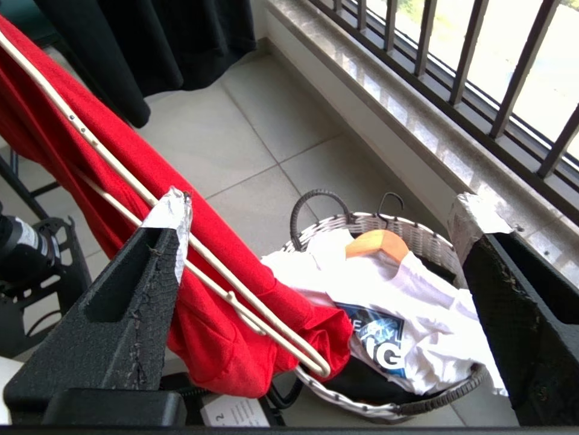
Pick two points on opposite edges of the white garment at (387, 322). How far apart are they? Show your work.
Physical size ≈ 19.4 cm
Edge pixels: (362, 360), (424, 266)
Size in the image = sqrt((424 - 362)^2 + (360 - 266)^2) = 113 px
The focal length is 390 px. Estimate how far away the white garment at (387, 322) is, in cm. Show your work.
Distance from the camera = focal length * physical size / size in the image = 390 * 19.4 / 113 = 67.0 cm
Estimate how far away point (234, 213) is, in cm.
125.6
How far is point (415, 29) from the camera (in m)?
1.003
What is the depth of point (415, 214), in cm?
113.8
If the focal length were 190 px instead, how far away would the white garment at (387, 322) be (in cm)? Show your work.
Distance from the camera = focal length * physical size / size in the image = 190 * 19.4 / 113 = 32.6 cm
